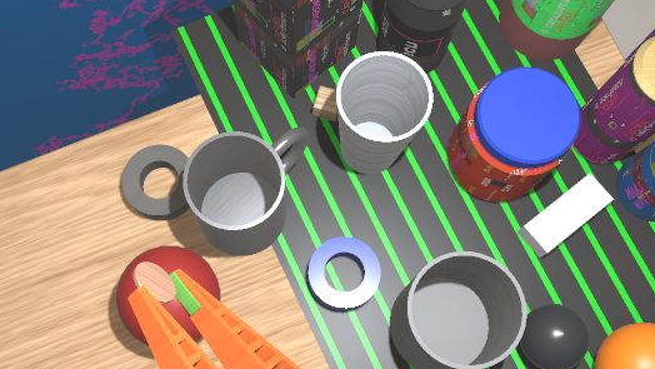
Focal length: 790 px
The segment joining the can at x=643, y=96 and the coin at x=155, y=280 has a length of 38.2 centimetres.
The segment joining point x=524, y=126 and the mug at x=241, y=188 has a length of 22.7 centimetres.
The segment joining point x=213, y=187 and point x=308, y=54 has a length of 13.3 centimetres.
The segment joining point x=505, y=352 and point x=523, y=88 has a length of 18.8 centimetres.
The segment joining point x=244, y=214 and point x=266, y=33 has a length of 14.5 centimetres.
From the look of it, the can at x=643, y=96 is 55.2 centimetres from the camera.
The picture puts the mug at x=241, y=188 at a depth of 64.6 centimetres.
